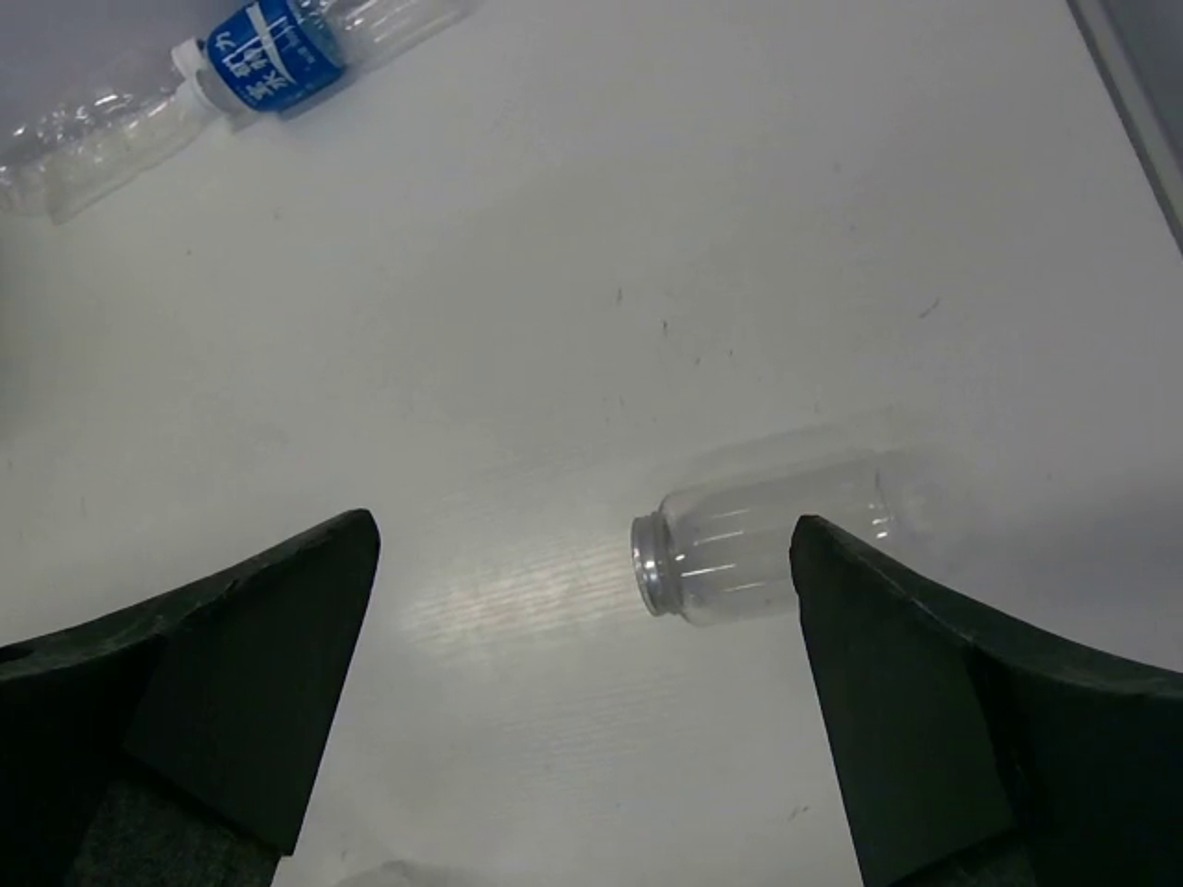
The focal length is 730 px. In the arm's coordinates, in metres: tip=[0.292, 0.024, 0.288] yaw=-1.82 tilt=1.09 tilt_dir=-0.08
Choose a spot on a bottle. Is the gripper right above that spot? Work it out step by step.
Bottle: pixel (712, 549)
Spot straight below the gripper: (744, 564)
Error right in the image ≈ -0.017 m
Error up in the image ≈ 0.008 m
Image right, in the arm's axes = (cos(yaw), sin(yaw)) = (cos(-1.82), sin(-1.82)) = (-0.247, -0.969)
Image up, in the arm's axes = (-sin(yaw), cos(yaw)) = (0.969, -0.247)
Move = error right × image right + error up × image up = -0.017 × (-0.247, -0.969) + 0.008 × (0.969, -0.247) = (0.012, 0.014) m
Target = tip + move = (0.292, 0.024) + (0.012, 0.014) = (0.304, 0.038) m
Length of the move = √(0.012² + 0.014²) = 0.018 m
Lined up (within 0.02 m)? 0.018 < 0.02, so yes
